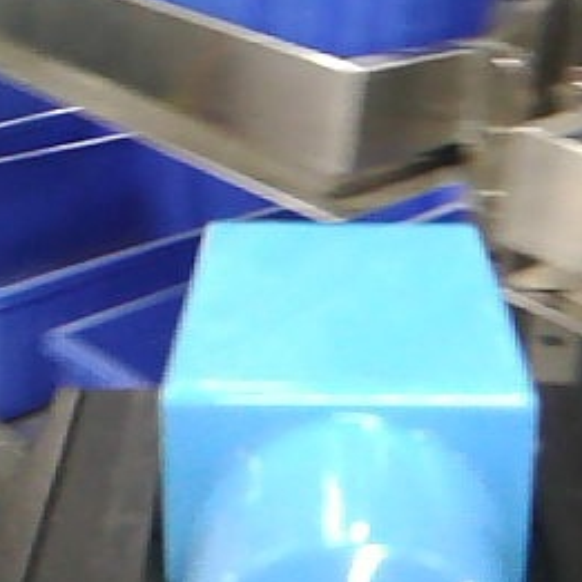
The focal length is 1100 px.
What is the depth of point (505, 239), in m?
0.683
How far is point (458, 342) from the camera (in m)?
0.102
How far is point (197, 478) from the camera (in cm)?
9.5
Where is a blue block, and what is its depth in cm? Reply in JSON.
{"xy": [351, 404], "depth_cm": 9.4}
